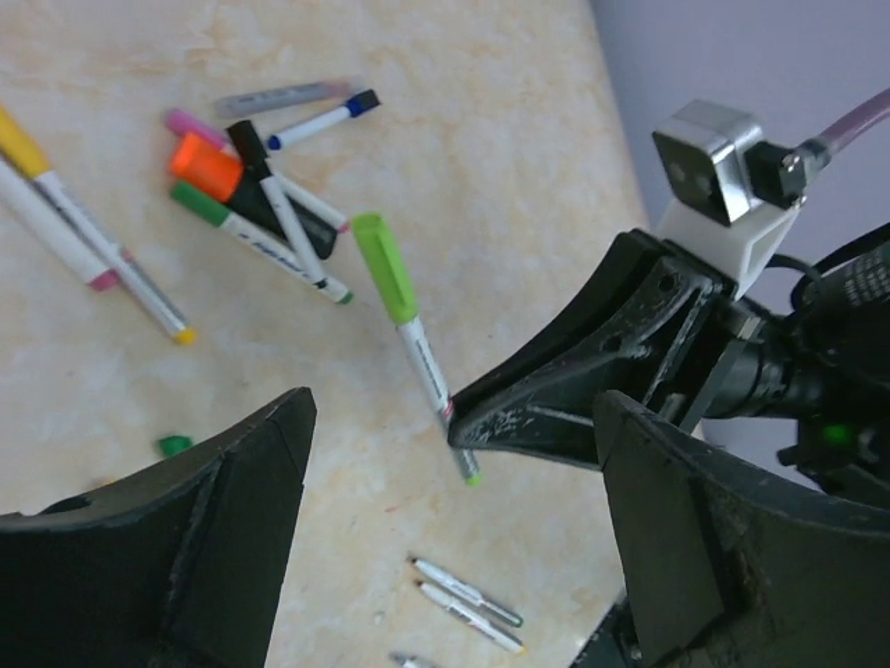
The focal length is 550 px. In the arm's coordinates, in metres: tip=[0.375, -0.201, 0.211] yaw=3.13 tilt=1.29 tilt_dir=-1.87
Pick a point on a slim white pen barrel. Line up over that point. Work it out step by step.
Slim white pen barrel: pixel (35, 212)
Spot straight below the gripper: (200, 451)
Gap right in the picture ≈ -0.092 m
Gap up in the picture ≈ 0.098 m
Picture right, in the arm's axes = (cos(yaw), sin(yaw)) = (cos(3.13), sin(3.13)) = (-1.000, 0.012)
Picture up, in the arm's axes = (-sin(yaw), cos(yaw)) = (-0.012, -1.000)
Move = gap right × picture right + gap up × picture up = -0.092 × (-1.000, 0.012) + 0.098 × (-0.012, -1.000) = (0.091, -0.099) m
New position = tip + move = (0.375, -0.201) + (0.091, -0.099) = (0.466, -0.300) m
Distance to move = √(0.091² + (-0.099)²) = 0.134 m
Lined up before the move (within 0.02 m)? 0.134 ≥ 0.02, so no
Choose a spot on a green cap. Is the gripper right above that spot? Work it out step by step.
Green cap: pixel (376, 240)
Spot straight below the gripper: (200, 451)
Gap right in the picture ≈ -0.009 m (measured parallel to the ground, though from here the point appears right of the landing spot)
Gap up in the picture ≈ 0.058 m
Picture right, in the arm's axes = (cos(yaw), sin(yaw)) = (cos(3.13), sin(3.13)) = (-1.000, 0.012)
Picture up, in the arm's axes = (-sin(yaw), cos(yaw)) = (-0.012, -1.000)
Move = gap right × picture right + gap up × picture up = -0.009 × (-1.000, 0.012) + 0.058 × (-0.012, -1.000) = (0.008, -0.058) m
New position = tip + move = (0.375, -0.201) + (0.008, -0.058) = (0.383, -0.259) m
Distance to move = √(0.008² + (-0.058)²) = 0.059 m
Lined up (within 0.02 m)? 0.059 ≥ 0.02, so no
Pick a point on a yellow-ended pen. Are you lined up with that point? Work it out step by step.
Yellow-ended pen: pixel (22, 152)
Spot straight below the gripper: (200, 451)
Gap right in the picture ≈ -0.101 m
Gap up in the picture ≈ 0.123 m
Picture right, in the arm's axes = (cos(yaw), sin(yaw)) = (cos(3.13), sin(3.13)) = (-1.000, 0.012)
Picture up, in the arm's axes = (-sin(yaw), cos(yaw)) = (-0.012, -1.000)
Move = gap right × picture right + gap up × picture up = -0.101 × (-1.000, 0.012) + 0.123 × (-0.012, -1.000) = (0.100, -0.124) m
New position = tip + move = (0.375, -0.201) + (0.100, -0.124) = (0.475, -0.325) m
Distance to move = √(0.100² + (-0.124)²) = 0.159 m
Lined up (within 0.02 m)? 0.159 ≥ 0.02, so no
